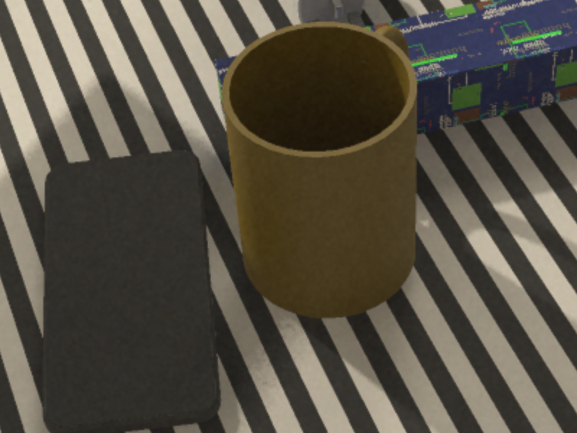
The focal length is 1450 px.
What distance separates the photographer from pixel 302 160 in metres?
0.585

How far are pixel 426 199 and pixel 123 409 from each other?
0.184 meters

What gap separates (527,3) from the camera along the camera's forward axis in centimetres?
74.1

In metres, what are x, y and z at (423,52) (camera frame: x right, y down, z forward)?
(0.067, -0.081, 0.722)

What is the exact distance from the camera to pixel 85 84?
776 mm

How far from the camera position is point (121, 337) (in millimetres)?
652

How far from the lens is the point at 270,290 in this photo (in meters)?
0.663

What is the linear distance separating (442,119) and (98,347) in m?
0.211

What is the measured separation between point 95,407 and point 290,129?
6.21 inches

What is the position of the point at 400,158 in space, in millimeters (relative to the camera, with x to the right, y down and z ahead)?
(47, -24, 607)

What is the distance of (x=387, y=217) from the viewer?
2.051 ft

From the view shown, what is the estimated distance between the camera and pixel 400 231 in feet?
2.106

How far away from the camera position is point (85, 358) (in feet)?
2.117
